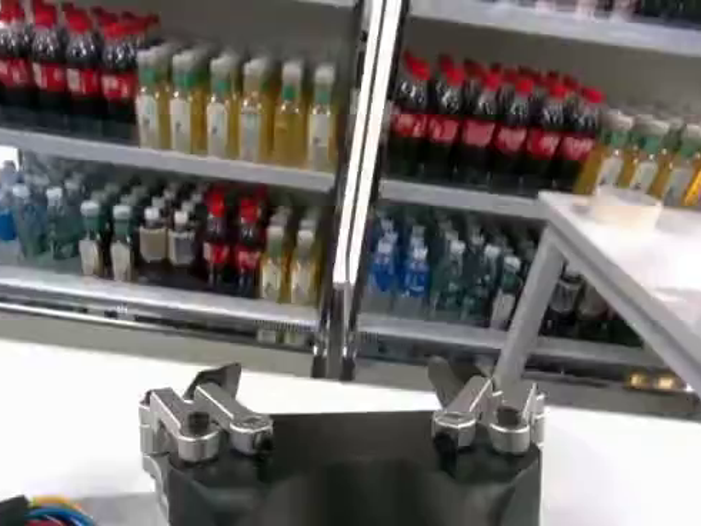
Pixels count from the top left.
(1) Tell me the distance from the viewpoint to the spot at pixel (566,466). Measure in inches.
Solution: The camera is separated from the spot at pixel (566,466) by 11.4 inches.
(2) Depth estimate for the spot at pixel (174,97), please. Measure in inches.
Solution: The camera sees the spot at pixel (174,97) at a depth of 37.8 inches.
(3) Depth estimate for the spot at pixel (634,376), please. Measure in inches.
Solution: From the viewpoint of this photo, the spot at pixel (634,376) is 46.2 inches away.
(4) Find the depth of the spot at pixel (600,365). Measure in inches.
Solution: The picture puts the spot at pixel (600,365) at a depth of 45.4 inches.
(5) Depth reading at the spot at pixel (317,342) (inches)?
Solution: The depth of the spot at pixel (317,342) is 43.0 inches.
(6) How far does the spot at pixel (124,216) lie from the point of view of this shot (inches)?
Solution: The distance from the camera to the spot at pixel (124,216) is 41.9 inches.
